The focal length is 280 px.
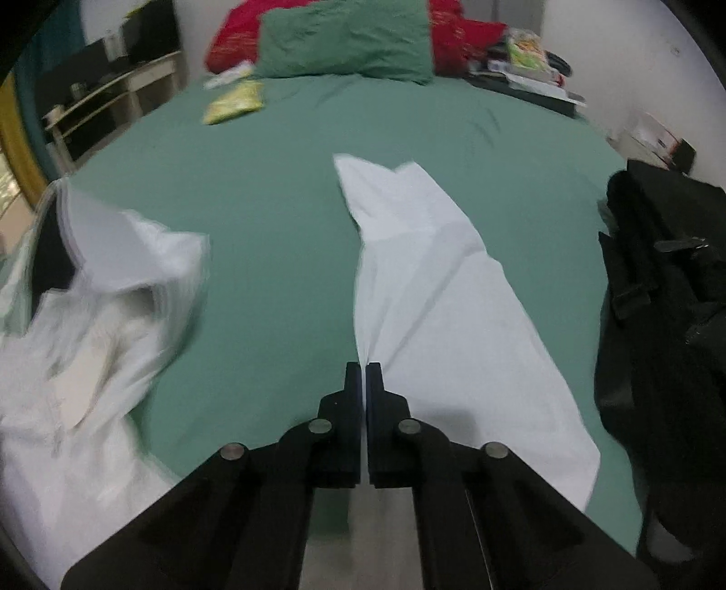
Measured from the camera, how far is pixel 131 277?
0.119m

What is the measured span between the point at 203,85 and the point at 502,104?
1043 mm

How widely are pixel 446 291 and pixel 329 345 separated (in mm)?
79

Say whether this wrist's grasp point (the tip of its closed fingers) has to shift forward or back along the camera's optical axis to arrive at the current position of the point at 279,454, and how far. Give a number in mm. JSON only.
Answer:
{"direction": "back", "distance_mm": 66}

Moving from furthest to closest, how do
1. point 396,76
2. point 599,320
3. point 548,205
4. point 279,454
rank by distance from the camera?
point 396,76, point 548,205, point 599,320, point 279,454

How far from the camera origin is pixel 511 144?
0.307 m

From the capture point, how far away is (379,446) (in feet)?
0.239

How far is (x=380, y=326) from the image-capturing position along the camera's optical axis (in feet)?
0.506

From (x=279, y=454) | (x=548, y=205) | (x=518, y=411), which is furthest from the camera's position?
(x=548, y=205)

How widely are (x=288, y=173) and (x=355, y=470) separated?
26.1 cm

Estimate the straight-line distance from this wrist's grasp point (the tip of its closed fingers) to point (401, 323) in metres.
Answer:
0.041

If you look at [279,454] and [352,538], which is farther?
[352,538]

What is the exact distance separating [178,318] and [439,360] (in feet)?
0.515

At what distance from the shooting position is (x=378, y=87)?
45.8 cm

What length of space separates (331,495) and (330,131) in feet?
1.206

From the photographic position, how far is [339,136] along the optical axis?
0.298m

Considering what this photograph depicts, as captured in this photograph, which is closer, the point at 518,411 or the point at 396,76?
the point at 518,411

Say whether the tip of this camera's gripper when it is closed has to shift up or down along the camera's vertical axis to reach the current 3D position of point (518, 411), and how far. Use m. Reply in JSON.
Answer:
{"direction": "down", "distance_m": 0.022}

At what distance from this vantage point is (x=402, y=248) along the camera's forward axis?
0.596ft

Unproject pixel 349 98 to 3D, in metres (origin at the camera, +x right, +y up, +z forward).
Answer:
(-0.021, 0.361, 0.404)

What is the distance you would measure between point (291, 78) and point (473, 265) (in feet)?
2.470

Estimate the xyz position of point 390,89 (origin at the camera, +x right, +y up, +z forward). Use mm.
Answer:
(60, 433, 450)

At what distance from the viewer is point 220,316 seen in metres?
0.159

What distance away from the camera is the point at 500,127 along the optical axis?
13.56 inches

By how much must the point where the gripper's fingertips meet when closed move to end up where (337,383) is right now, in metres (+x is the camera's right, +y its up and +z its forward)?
(-0.013, -0.006, 0.007)

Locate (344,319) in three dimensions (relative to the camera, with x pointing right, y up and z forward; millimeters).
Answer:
(-9, -11, 157)

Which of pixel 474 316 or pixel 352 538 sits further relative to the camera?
pixel 474 316
